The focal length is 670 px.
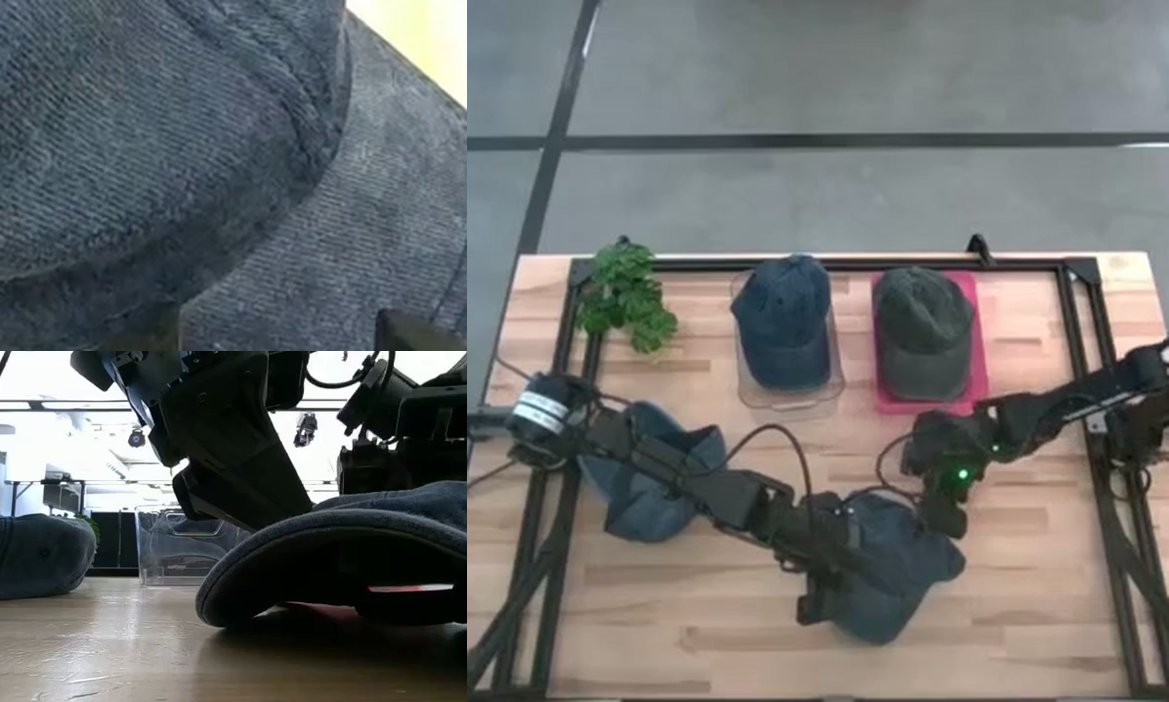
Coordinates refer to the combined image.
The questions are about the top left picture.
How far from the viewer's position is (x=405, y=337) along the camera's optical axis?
0.09m

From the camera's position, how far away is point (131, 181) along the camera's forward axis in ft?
0.30

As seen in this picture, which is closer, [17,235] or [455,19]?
[17,235]

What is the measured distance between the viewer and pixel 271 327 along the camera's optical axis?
0.12 m

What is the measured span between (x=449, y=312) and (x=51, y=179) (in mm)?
81

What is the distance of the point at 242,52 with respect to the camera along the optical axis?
0.331 ft

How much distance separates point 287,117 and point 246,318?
38mm

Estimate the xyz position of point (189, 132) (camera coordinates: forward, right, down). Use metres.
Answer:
(0.096, -0.006, -0.006)

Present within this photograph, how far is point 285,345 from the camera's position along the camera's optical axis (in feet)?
0.40

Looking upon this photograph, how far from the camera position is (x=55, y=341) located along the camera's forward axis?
0.10 m

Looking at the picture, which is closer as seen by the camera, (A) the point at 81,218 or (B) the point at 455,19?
(A) the point at 81,218

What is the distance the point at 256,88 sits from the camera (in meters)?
0.10

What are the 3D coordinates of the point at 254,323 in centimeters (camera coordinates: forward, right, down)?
(12.0, 0.4, 2.7)

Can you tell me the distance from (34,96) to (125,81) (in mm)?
13

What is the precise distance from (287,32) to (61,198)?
0.143 feet

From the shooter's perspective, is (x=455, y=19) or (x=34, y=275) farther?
(x=455, y=19)

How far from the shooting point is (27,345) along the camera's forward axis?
10.1 centimetres
